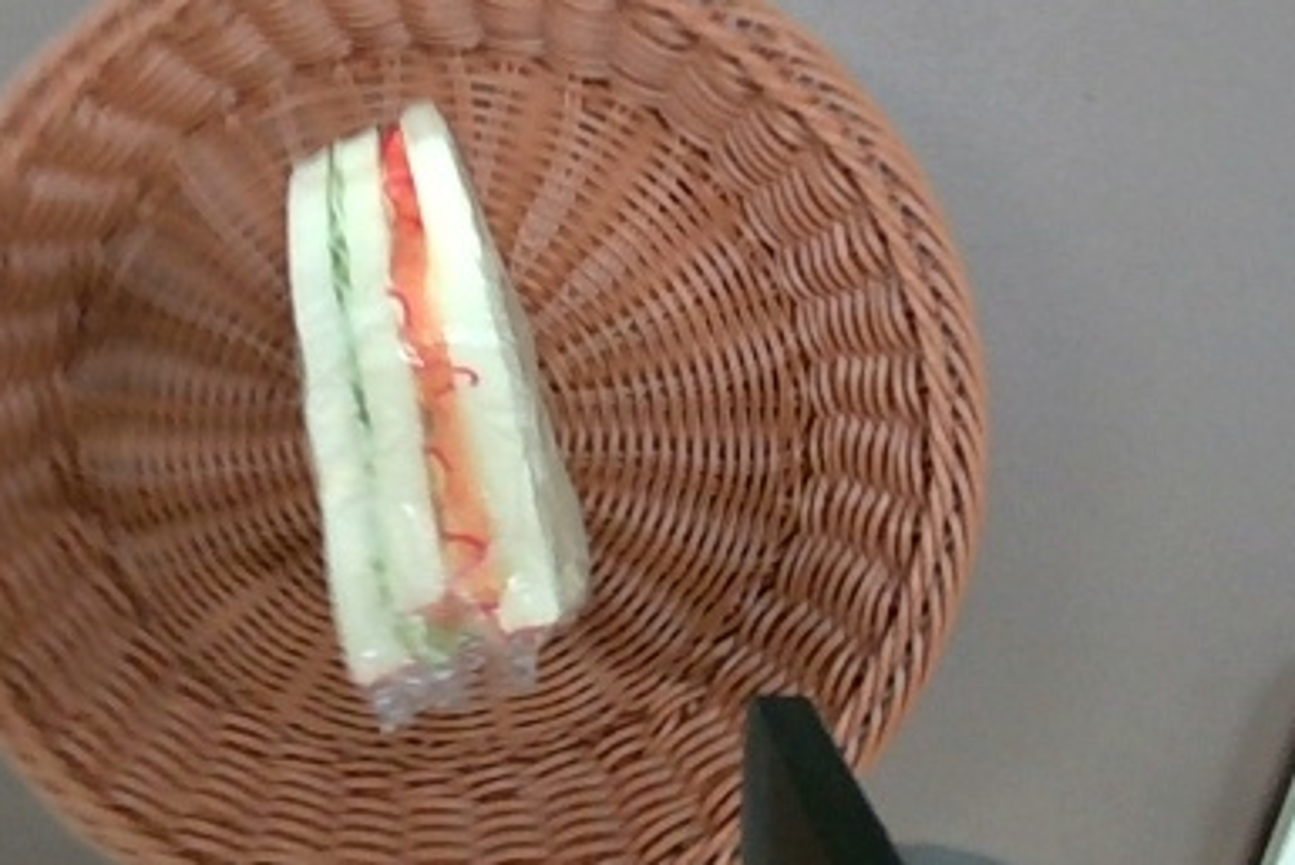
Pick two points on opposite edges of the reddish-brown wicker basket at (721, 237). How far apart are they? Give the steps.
Real size ≈ 28.8 cm
Edge pixels: (32, 777), (838, 69)
Size in the image = √((838 − 32)² + (777 − 69)²) = 1073 px
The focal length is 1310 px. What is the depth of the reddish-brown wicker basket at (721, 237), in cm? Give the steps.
Distance from the camera = focal length × real size ÷ size in the image = 1310 × 28.8 ÷ 1073 = 35.2 cm
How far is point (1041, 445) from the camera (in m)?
0.399
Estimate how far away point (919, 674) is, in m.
0.348
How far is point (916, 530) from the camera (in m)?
0.348
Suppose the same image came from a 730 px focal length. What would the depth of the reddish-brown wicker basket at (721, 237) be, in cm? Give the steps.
Distance from the camera = focal length × real size ÷ size in the image = 730 × 28.8 ÷ 1073 = 19.6 cm
